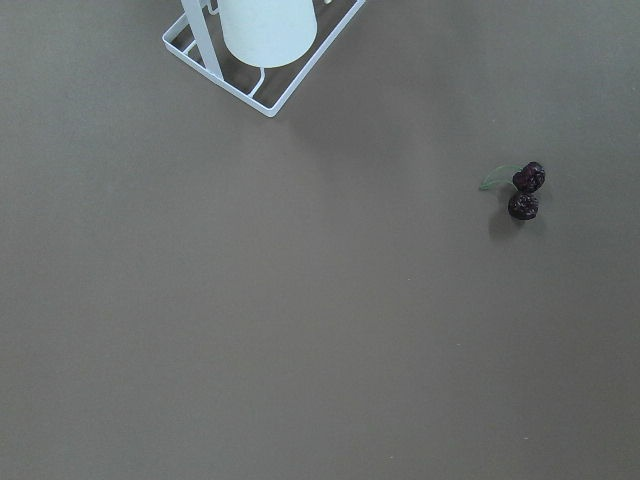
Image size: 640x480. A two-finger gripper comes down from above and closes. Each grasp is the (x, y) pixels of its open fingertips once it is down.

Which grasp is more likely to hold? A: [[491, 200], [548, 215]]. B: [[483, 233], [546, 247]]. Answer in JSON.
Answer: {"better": "A", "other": "misses"}

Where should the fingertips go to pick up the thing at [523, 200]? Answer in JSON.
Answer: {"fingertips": [[497, 186], [546, 200]]}

